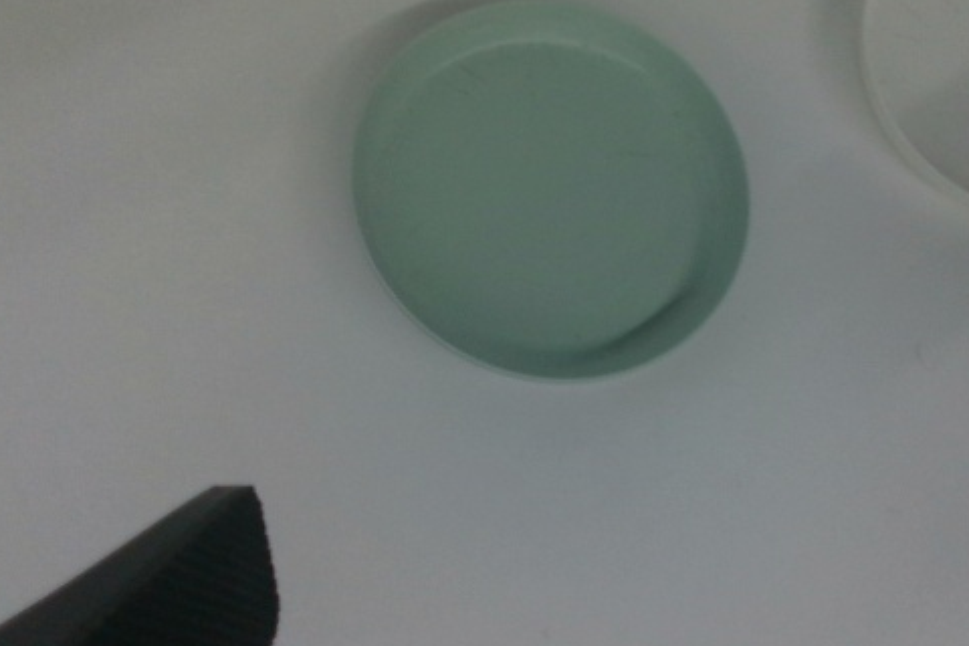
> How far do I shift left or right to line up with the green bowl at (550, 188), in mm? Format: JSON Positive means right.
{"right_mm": -21}
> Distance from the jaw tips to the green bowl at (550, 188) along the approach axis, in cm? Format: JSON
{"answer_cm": 33.6}
